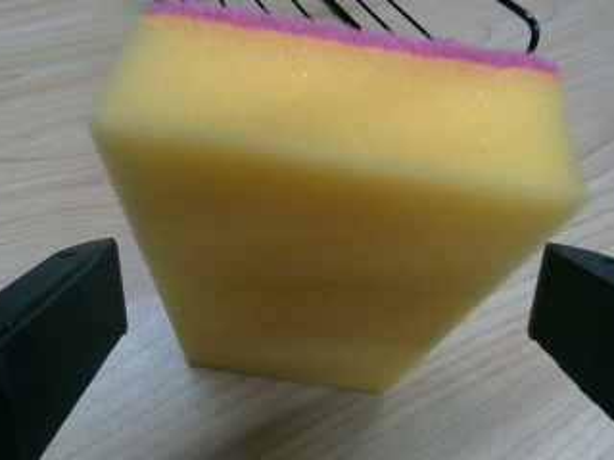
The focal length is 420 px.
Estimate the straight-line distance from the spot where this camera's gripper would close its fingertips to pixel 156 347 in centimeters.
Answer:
7.5

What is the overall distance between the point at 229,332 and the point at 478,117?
0.081 metres

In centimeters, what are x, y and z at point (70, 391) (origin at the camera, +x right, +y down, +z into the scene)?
(-4.2, 2.9, 7.1)

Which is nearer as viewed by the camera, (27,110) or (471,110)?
(471,110)

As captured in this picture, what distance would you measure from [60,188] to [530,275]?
206mm

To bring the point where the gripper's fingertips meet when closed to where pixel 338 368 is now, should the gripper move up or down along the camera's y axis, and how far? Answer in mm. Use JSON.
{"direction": "down", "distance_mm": 36}

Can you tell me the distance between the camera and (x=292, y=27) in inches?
2.71

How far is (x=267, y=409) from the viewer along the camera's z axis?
13.9 centimetres

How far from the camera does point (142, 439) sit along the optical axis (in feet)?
0.424

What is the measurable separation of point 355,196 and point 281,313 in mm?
46

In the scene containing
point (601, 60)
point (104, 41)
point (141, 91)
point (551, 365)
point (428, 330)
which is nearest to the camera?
point (141, 91)

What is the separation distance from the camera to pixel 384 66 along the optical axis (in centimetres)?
6.6

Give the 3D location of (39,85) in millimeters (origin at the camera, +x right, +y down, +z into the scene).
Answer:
(-141, -76, 209)

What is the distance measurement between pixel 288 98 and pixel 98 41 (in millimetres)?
229

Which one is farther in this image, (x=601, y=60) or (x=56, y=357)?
(x=601, y=60)

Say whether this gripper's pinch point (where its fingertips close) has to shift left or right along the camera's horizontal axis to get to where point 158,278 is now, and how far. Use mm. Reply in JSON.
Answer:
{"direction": "left", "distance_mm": 37}

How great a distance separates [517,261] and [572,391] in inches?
4.60

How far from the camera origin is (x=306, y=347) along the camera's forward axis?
0.377 feet

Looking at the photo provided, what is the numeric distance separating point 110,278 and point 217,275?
23 mm

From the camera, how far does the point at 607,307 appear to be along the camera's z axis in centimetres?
7.7

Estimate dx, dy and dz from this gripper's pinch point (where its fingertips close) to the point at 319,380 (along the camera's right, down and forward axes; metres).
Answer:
(0.000, 0.044, 0.027)

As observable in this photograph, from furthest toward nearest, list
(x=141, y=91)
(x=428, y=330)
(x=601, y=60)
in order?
(x=601, y=60) > (x=428, y=330) > (x=141, y=91)

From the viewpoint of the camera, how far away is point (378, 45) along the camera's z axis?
69mm

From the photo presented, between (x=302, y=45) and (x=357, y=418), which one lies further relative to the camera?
(x=357, y=418)

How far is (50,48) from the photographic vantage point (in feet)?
0.739

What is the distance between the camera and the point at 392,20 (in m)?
0.277

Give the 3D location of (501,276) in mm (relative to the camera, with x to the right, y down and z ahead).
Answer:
(34, 8, 75)
